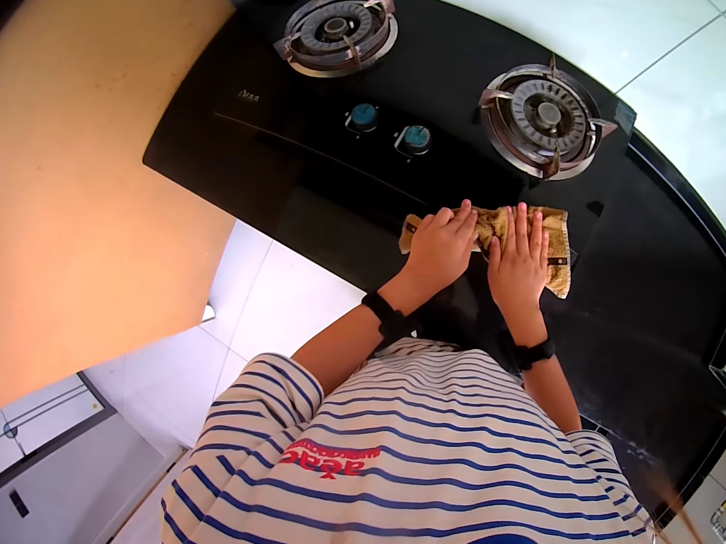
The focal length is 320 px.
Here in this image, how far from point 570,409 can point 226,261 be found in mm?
1467

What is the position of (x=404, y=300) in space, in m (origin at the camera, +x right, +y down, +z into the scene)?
(0.053, 0.037, 0.404)

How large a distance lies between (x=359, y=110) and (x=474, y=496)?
0.489 meters

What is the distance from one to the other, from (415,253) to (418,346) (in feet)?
0.634

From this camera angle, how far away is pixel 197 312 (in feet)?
4.579

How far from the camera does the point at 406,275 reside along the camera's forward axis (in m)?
0.415

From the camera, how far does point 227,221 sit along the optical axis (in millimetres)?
1223

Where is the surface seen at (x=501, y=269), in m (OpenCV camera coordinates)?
(0.199, -0.007, 0.430)

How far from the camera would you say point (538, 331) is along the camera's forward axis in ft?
1.284

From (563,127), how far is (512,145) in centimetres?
11.0

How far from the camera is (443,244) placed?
0.405 metres

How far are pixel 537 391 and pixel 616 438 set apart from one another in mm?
437

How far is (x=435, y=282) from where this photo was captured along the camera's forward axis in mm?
411

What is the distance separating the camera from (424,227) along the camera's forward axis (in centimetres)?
43.6

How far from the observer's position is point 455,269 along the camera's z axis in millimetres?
419

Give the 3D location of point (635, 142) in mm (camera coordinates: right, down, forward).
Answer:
(560, -305, 450)

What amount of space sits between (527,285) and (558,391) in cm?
15.9

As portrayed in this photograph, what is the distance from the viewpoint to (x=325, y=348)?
378 mm
